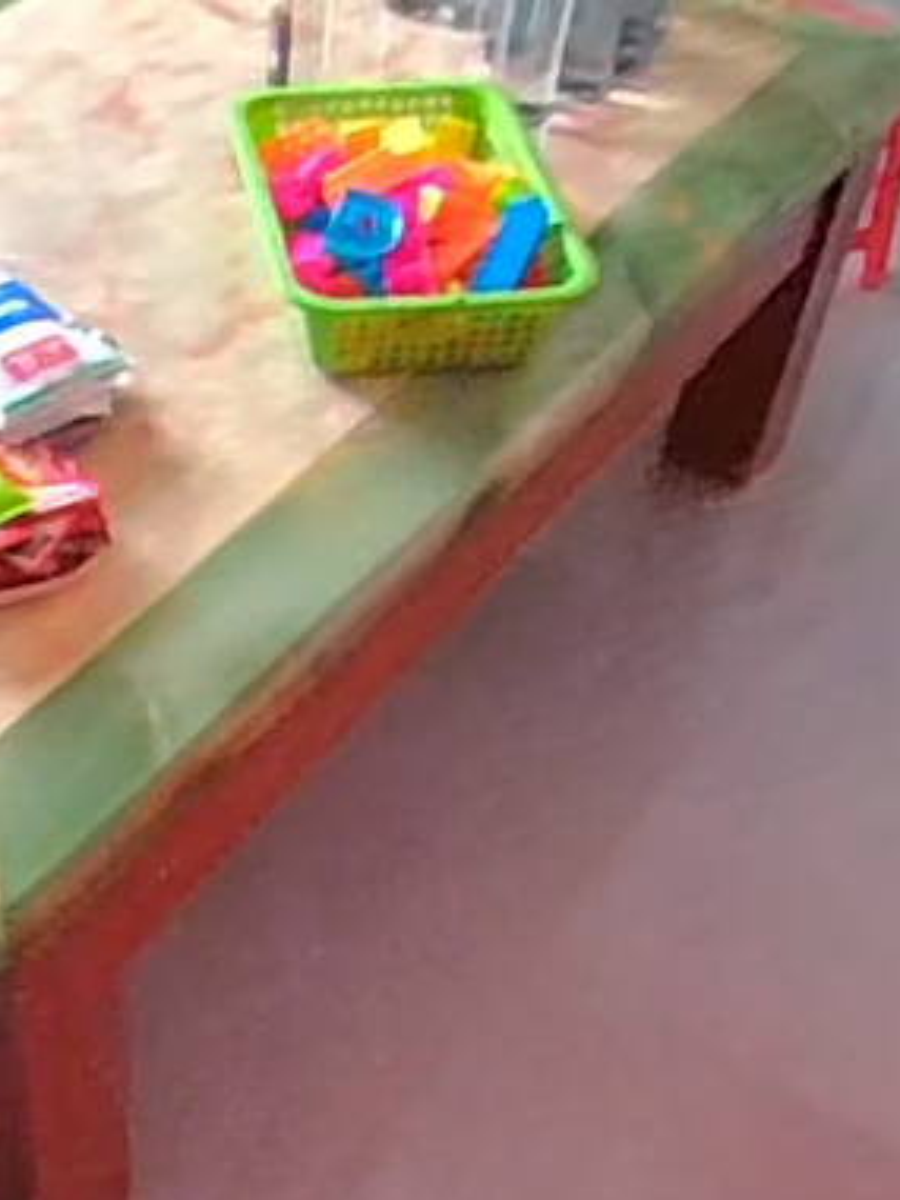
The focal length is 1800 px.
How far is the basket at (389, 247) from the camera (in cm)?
131.1
